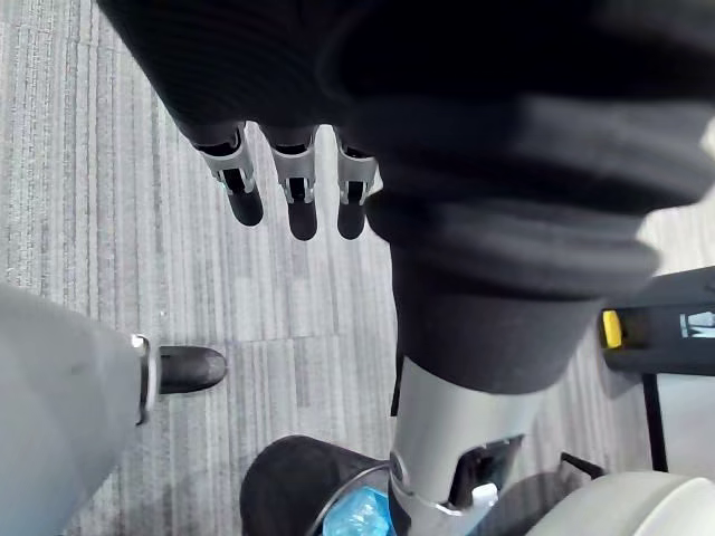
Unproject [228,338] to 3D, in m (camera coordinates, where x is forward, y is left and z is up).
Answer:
(0.527, 0.212, -0.094)

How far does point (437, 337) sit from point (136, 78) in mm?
657

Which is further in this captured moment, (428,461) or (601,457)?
(601,457)

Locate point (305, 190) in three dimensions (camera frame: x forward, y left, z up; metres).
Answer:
(0.159, 0.028, 0.042)

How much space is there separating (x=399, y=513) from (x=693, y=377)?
167.4 cm

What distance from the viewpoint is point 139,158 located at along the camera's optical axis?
500 mm

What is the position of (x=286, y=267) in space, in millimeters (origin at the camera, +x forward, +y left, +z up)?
(585, 136, 20)

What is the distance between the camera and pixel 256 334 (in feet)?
1.798

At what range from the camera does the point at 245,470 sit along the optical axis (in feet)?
1.701

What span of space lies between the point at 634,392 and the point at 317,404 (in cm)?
125.3

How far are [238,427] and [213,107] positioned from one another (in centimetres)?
54.6

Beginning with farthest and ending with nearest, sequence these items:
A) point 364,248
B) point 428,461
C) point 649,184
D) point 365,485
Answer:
point 364,248 → point 365,485 → point 428,461 → point 649,184

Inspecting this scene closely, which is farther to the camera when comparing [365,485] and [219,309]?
[219,309]

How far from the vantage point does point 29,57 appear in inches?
17.67

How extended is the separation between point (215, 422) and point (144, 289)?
0.723 ft

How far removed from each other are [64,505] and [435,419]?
0.188 m

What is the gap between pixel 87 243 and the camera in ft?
1.501

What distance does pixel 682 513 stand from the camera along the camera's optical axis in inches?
20.73

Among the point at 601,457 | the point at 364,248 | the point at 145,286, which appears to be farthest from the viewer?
the point at 601,457

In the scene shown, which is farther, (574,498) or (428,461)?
(574,498)

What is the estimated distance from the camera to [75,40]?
48.2cm

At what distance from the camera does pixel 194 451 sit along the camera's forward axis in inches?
19.27

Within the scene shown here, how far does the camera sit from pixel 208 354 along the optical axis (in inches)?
19.62
